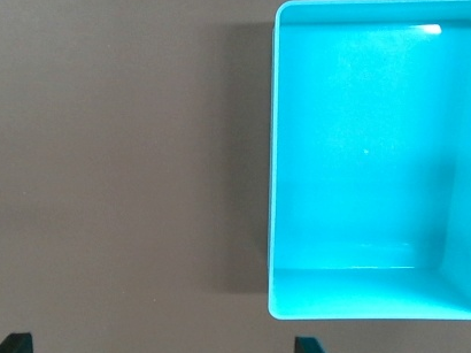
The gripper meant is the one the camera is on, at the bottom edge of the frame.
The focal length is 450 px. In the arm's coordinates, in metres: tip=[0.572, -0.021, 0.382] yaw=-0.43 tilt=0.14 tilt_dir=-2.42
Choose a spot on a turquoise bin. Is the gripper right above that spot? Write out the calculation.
Turquoise bin: at (404, 97)
Going straight down, the gripper lands at: (202, 157)
Offset right in the image ≈ 0.231 m
Offset up in the image ≈ 0.069 m
Image right, in the arm's axes = (cos(yaw), sin(yaw)) = (cos(-0.43), sin(-0.43)) = (0.909, -0.417)
Image up, in the arm's axes = (-sin(yaw), cos(yaw)) = (0.417, 0.909)
Move = offset right × image right + offset up × image up = 0.231 × (0.909, -0.417) + 0.069 × (0.417, 0.909) = (0.239, -0.034) m
Goal = tip + move = (0.572, -0.021) + (0.239, -0.034) = (0.811, -0.055) m
Distance to move = √(0.239² + (-0.034)²) = 0.241 m
Lined up (within 0.02 m)? 0.241 ≥ 0.02, so no
